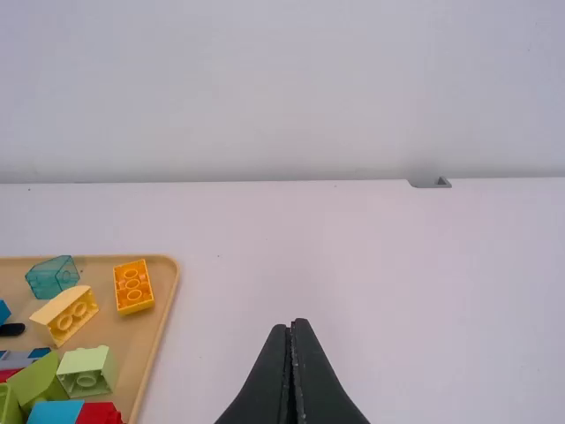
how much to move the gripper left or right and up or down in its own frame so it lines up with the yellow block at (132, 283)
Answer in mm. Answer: left: 154; down: 134
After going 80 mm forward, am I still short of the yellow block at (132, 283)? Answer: Yep
